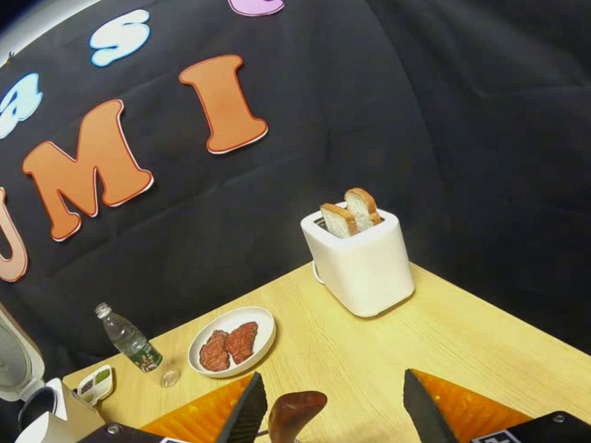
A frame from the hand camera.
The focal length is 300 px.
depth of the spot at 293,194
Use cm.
Depth: 75.9 cm.

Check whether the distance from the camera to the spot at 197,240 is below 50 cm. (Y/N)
N.

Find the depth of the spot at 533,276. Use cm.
Approximately 57.6 cm.

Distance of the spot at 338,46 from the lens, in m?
0.676 m, roughly.

